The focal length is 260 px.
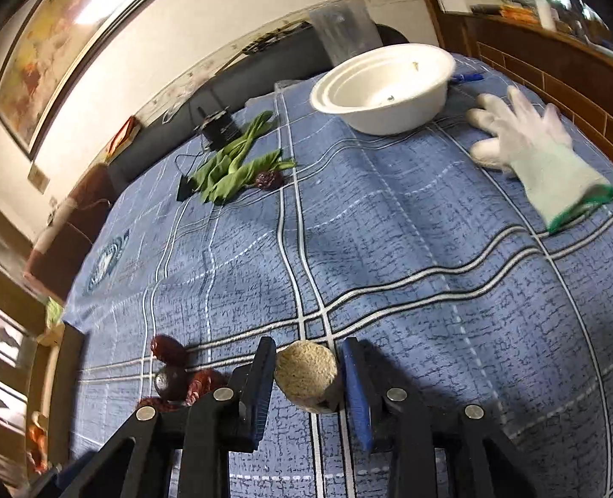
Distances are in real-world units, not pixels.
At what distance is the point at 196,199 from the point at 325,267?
0.24 meters

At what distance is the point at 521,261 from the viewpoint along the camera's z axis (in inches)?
3.67

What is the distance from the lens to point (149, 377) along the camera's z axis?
165 millimetres

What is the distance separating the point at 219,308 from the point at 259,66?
1179 millimetres

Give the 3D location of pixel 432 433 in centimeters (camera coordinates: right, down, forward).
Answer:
(3.8, 5.3, 5.6)

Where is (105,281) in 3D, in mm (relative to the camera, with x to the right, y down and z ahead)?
(-320, 43, 324)

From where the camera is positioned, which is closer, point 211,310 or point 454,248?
point 454,248

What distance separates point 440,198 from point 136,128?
1.76 meters

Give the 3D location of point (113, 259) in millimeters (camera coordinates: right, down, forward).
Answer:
(-334, 8, 362)

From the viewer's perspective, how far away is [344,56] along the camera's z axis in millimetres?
286

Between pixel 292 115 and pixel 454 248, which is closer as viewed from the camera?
pixel 454 248

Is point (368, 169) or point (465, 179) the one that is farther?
point (368, 169)

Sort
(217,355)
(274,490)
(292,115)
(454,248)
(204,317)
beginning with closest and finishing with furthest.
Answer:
(274,490) < (454,248) < (217,355) < (204,317) < (292,115)

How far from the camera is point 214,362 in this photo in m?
0.15

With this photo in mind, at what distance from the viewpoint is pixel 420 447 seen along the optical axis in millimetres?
48

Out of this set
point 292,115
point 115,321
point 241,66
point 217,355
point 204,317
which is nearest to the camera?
point 217,355

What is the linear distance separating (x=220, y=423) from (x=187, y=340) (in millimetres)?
127

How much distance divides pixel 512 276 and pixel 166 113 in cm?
149.5

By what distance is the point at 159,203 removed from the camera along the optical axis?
392 millimetres

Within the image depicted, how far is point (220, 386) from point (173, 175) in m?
0.45

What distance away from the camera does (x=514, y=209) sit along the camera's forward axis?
12.0 cm

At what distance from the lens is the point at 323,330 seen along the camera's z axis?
13.3 cm

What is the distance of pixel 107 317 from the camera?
253 millimetres
